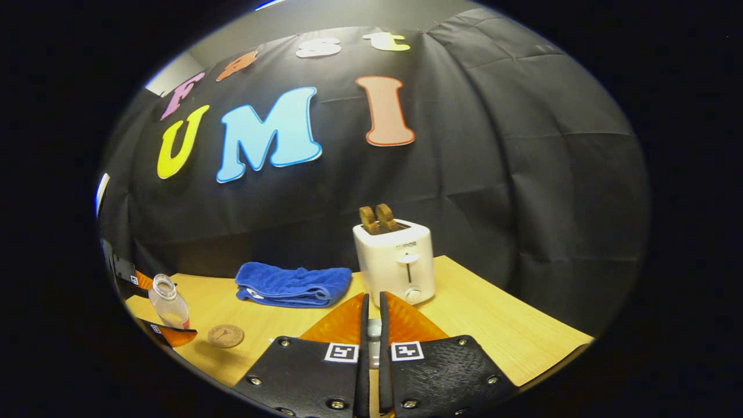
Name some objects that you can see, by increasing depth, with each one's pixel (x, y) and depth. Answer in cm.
- white toaster: [399, 263], 29.1 cm
- bread slice: [384, 214], 37.4 cm
- blue towel: [262, 283], 39.7 cm
- light blue letter: [288, 120], 43.4 cm
- orange letter: [389, 128], 51.2 cm

